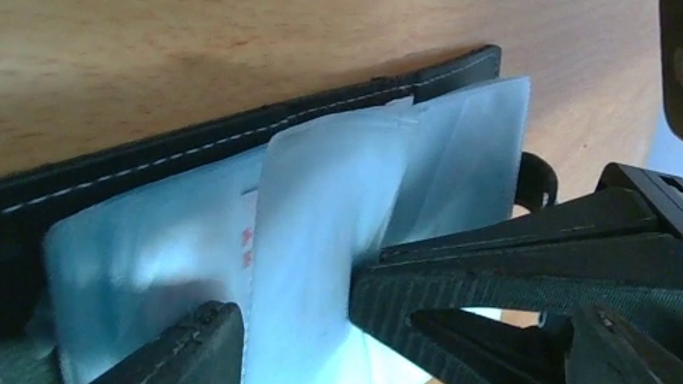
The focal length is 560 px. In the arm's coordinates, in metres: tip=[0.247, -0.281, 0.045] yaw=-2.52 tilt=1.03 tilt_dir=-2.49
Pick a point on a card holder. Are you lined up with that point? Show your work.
Card holder: pixel (3, 218)
Where the gripper would land if lowered straight down: (281, 277)
Error right in the picture ≈ -0.039 m
Error up in the picture ≈ 0.033 m
Picture right, in the arm's axes = (cos(yaw), sin(yaw)) = (cos(-2.52), sin(-2.52)) = (-0.813, -0.582)
Picture up, in the arm's axes = (-sin(yaw), cos(yaw)) = (0.582, -0.813)
Move = error right * picture right + error up * picture up = -0.039 * (-0.813, -0.582) + 0.033 * (0.582, -0.813) = (0.051, -0.004) m
New position = tip + move = (0.247, -0.281) + (0.051, -0.004) = (0.298, -0.285) m
Distance to move = sqrt(0.051^2 + (-0.004)^2) = 0.051 m
Lined up (within 0.02 m)? 0.051 >= 0.02, so no
